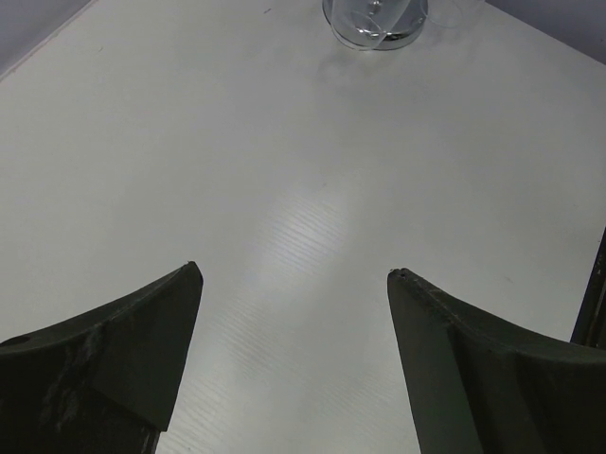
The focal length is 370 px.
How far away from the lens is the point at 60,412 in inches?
2.81

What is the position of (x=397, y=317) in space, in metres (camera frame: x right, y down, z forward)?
(0.035, 0.033, 0.141)

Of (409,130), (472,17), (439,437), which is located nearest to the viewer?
(439,437)

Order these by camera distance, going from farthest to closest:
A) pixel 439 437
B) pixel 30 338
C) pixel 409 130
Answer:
pixel 409 130
pixel 439 437
pixel 30 338

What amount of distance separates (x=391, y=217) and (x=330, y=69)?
0.214 m

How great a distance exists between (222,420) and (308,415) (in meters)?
0.080

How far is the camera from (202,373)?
351 millimetres

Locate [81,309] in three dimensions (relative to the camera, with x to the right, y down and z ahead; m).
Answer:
(-0.218, 0.076, 0.357)

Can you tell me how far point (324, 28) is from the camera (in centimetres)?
50.5

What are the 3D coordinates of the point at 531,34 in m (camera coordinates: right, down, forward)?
(0.336, -0.293, 0.545)

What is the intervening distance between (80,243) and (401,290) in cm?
36.0

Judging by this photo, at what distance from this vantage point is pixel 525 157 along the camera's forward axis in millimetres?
472

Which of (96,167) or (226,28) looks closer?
(96,167)

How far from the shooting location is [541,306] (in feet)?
1.344

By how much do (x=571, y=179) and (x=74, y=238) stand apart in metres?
0.591

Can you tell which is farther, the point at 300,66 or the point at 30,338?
the point at 300,66

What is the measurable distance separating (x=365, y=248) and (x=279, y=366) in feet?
0.504

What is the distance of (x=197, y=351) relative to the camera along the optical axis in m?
0.357

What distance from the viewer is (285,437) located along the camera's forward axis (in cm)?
34.1

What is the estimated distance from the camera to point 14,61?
1.430 ft

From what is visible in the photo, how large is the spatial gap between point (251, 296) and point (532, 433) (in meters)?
0.331

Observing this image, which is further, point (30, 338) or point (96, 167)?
point (96, 167)

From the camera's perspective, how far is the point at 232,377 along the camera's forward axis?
35.3 centimetres
